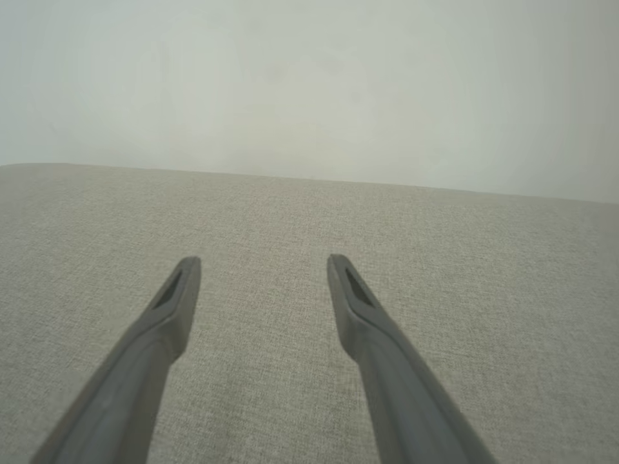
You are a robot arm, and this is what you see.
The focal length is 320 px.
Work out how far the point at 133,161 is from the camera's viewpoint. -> 617 millimetres
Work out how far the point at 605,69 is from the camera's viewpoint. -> 438 millimetres
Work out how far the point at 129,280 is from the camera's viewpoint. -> 218 millimetres
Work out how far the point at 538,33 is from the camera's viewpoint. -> 434 millimetres
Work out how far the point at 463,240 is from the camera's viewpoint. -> 274 millimetres
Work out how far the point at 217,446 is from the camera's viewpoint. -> 134 millimetres
